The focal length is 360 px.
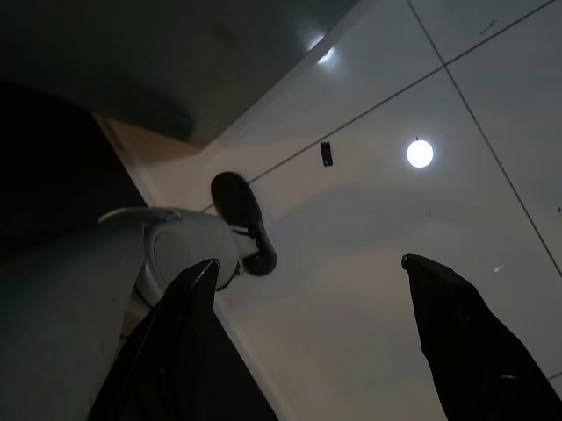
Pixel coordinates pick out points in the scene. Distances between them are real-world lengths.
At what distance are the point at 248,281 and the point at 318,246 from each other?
143 mm

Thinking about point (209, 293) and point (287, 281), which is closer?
point (209, 293)

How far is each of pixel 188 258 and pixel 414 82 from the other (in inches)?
18.59

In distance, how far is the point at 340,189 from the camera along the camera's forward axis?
23.73 inches

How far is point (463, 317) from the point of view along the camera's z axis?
7.9 cm

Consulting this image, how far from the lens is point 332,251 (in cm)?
61.2

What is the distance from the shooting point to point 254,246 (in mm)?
612

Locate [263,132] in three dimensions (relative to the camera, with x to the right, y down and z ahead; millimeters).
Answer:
(-33, -125, 611)

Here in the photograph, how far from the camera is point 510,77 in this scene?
54.5 centimetres

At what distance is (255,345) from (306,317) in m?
0.11

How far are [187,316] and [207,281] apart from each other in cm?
1.9

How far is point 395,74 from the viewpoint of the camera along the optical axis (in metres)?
0.57

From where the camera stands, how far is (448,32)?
550 mm

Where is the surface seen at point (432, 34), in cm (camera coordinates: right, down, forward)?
(23.4, -26.7, 55.5)

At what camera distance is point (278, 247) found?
2.054ft

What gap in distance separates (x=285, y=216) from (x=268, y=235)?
47 millimetres

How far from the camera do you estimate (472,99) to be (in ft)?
1.83

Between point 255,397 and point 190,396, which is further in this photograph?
point 255,397

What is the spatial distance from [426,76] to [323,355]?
0.51 metres

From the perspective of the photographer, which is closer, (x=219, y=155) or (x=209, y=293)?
(x=209, y=293)

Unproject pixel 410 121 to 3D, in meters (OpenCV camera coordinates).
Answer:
(0.207, -0.136, 0.576)
